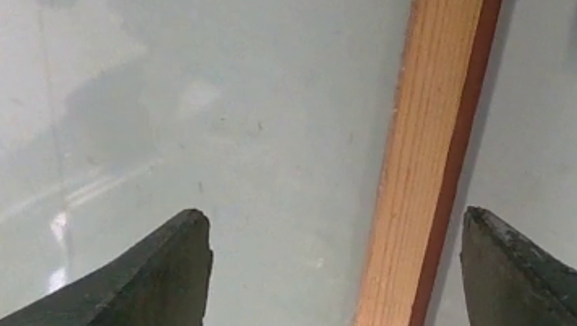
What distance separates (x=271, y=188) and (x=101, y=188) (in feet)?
0.248

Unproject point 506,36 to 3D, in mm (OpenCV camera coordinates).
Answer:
(51, -29, 158)

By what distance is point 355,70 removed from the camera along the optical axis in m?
0.184

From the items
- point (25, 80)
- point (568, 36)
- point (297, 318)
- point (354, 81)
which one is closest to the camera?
point (568, 36)

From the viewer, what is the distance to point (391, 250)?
0.623ft

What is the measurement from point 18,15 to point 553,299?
212 mm

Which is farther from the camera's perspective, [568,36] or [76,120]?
[76,120]

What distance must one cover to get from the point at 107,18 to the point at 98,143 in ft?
0.154

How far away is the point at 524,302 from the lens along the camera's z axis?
0.318 ft

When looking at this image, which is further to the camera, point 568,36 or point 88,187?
point 88,187

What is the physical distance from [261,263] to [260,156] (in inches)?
1.48

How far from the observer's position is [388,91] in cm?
18.1

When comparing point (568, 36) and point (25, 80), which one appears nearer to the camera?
point (568, 36)

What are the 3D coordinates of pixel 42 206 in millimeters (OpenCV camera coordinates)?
(-95, 17, 279)

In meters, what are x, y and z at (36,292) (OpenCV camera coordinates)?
(-0.106, 0.055, 0.304)

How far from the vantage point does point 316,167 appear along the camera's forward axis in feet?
0.660

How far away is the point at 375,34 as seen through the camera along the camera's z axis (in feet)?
0.579

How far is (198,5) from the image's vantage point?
8.01 inches

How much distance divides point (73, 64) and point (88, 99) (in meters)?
0.013

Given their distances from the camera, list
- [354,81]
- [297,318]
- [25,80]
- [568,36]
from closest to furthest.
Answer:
[568,36], [354,81], [297,318], [25,80]

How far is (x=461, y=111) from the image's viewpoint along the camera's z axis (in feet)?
0.530

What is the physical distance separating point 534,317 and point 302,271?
5.13 inches

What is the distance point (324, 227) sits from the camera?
207mm
